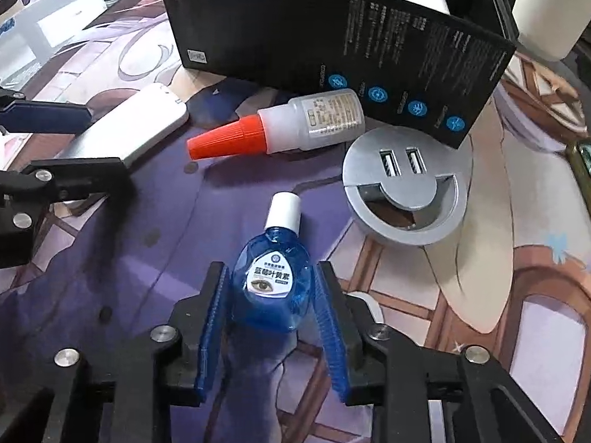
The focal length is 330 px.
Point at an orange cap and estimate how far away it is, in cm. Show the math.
Position in the image: (244, 137)
Edges: (188, 149), (264, 132)
Apparent size = sqrt((264 - 188)^2 + (149 - 132)^2) = 78 px
Real size ≈ 3.6 cm
Depth = focal length * real size / apparent size = 330 * 3.6 / 78 = 15.2 cm
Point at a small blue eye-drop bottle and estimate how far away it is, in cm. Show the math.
Position in the image: (270, 280)
Edges: (236, 262), (310, 262)
Apparent size = 310 - 236 = 74 px
Real size ≈ 2.7 cm
Depth = focal length * real size / apparent size = 330 * 2.7 / 74 = 12.0 cm
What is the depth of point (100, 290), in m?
0.13
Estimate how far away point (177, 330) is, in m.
0.08
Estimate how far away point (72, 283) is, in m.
0.13
